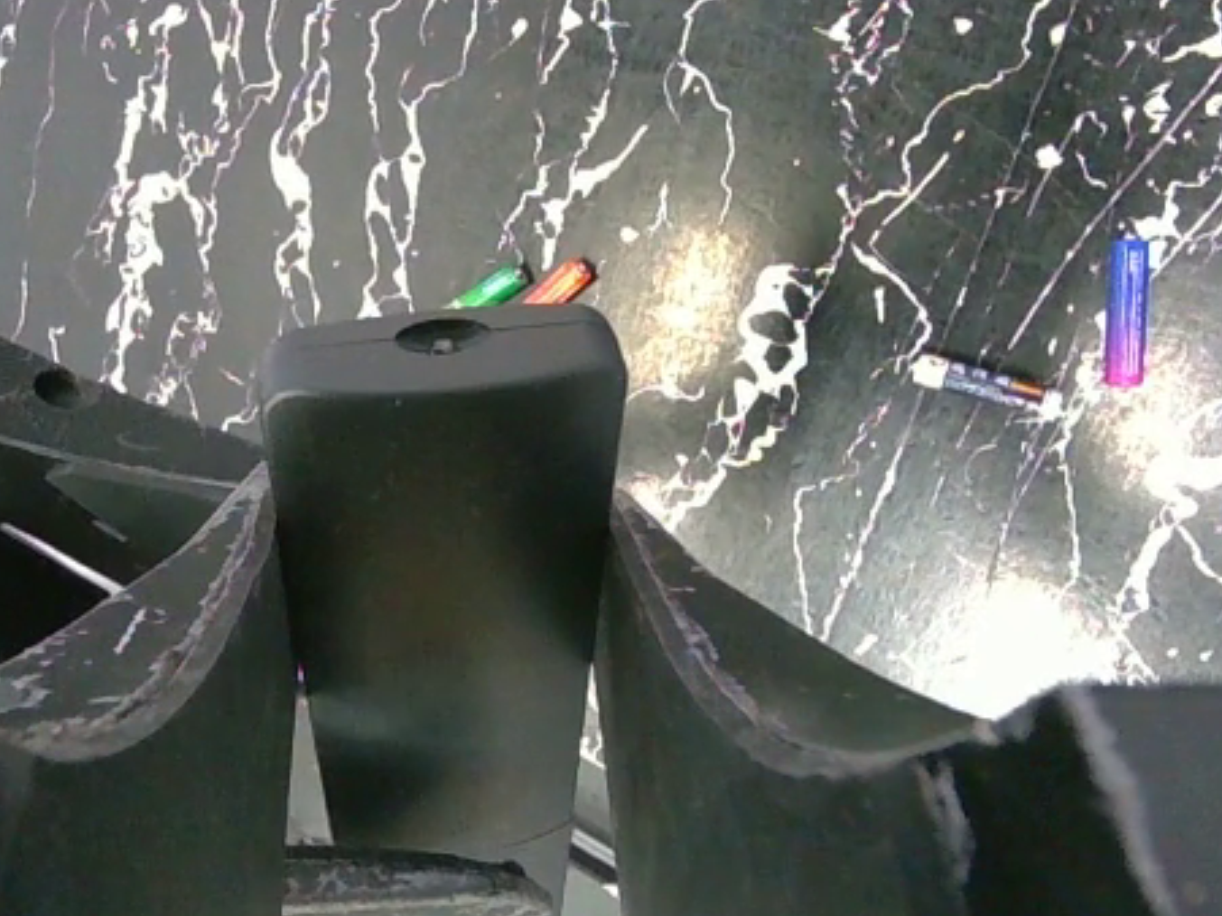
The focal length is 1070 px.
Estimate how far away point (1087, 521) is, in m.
0.321
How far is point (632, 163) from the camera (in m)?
0.383
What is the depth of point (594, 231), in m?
0.392
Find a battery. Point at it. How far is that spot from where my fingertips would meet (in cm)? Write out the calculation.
Where the fingertips would meet: pixel (464, 521), depth ≈ 14.9 cm
Battery: pixel (1131, 261), depth ≈ 30.3 cm
Ahead = object depth - fingertip depth = 30.3 - 14.9 = 15.4 cm
Right of the fingertips ≈ 19.0 cm
Down from the fingertips ≈ -5.4 cm
Distance = √(ahead² + right² + down²) = √(15.4² + 19.0² + (-5.4)²) = 25.0 cm
